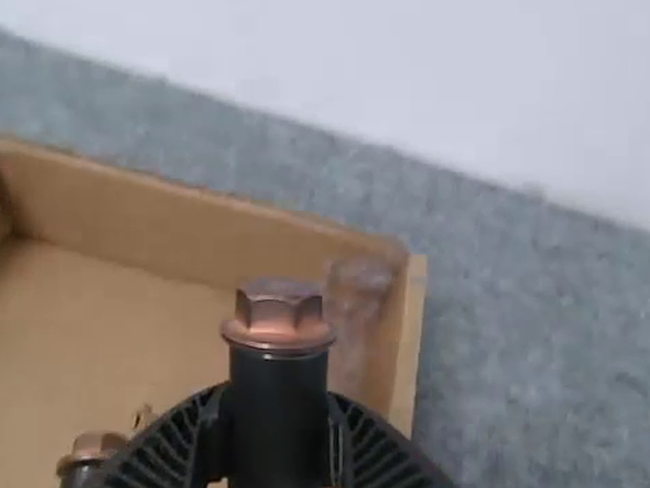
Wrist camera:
(1) How far back from the lens is the cardboard box near (185, 228)? Answer in inches. Leave out the unit.
Solution: 9.8
(2) Guess how far the point at (34, 3) is from the lens. Answer in inches. Leave out the unit.
Solution: 15.4
(3) What distance separates the black sleeve near (275, 461) from the camera? Answer in inches. Leave out the unit.
Solution: 4.5
(4) How far back from the lens is the copper bolt near (276, 316)? Answer in inches. Leave out the unit.
Solution: 4.5
(5) Could you estimate how far the point at (86, 127) is from the camera? Answer in inches. Leave out the unit.
Solution: 13.6
